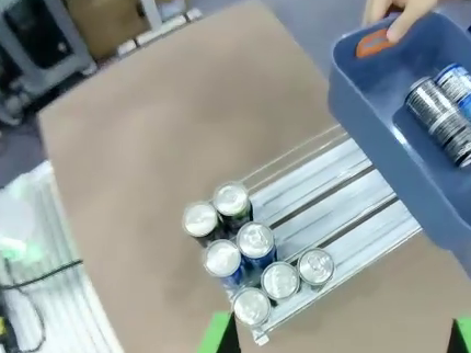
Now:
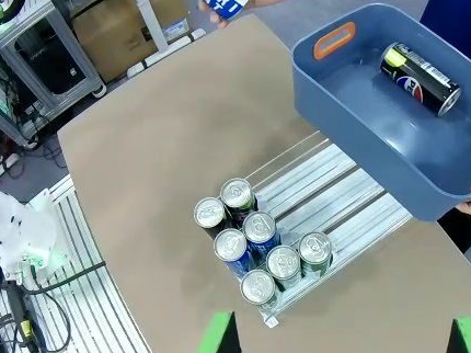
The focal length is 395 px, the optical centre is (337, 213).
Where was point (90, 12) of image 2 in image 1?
out of view
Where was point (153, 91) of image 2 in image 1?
[144, 75]
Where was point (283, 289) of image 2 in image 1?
[276, 305]
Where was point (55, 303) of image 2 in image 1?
[29, 300]
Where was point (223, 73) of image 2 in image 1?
[221, 61]
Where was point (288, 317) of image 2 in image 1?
[281, 334]
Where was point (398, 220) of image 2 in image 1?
[403, 234]
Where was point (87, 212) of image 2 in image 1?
[65, 205]
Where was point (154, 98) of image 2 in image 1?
[145, 83]
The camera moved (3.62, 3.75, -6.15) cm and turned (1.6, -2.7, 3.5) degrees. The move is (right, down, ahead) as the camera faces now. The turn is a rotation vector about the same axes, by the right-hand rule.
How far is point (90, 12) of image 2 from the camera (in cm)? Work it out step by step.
Match in image 1: out of view, so can't triangulate
Estimated depth ≈ 158.4 cm
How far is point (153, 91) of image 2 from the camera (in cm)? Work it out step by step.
Match in image 1: (144, 75)
Lens distortion: too large to triangulate
Estimated depth ≈ 83.9 cm
